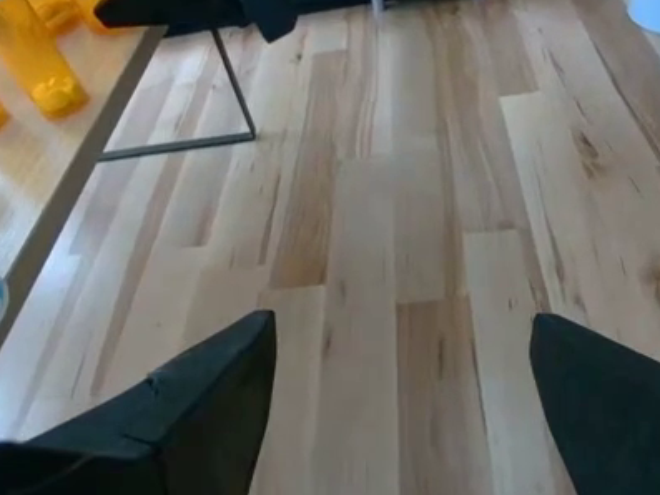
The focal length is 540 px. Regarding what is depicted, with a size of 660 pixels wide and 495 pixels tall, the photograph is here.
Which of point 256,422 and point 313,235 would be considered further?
point 313,235

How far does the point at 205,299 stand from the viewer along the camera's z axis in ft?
1.183

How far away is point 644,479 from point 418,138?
1.215 feet

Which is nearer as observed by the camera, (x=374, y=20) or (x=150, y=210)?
(x=150, y=210)

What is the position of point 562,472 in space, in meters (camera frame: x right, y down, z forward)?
(0.109, 0.105, 0.243)

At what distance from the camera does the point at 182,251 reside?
15.57 inches

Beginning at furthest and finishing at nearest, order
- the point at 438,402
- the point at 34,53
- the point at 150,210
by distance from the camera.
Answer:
the point at 150,210, the point at 438,402, the point at 34,53

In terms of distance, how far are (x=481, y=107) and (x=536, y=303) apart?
192 millimetres

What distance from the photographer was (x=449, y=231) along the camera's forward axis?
35.0cm

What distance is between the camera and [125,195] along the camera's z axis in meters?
0.456

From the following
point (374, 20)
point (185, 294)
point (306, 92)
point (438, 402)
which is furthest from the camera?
point (374, 20)

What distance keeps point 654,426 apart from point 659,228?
0.972 ft

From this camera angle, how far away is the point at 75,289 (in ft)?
1.294

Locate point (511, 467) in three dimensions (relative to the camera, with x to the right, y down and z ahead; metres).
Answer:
(0.086, 0.105, 0.250)

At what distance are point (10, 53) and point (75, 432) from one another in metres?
0.234

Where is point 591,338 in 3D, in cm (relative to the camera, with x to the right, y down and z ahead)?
(4.5, 1.5, 8.9)

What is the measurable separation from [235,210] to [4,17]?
20.6cm

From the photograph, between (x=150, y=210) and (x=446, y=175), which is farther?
(x=150, y=210)

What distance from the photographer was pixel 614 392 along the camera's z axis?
76 millimetres

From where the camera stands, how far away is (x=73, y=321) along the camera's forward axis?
37.5cm

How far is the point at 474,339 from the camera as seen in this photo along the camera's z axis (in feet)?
0.975

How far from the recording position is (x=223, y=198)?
424mm

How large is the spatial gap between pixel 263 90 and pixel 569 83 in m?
0.273
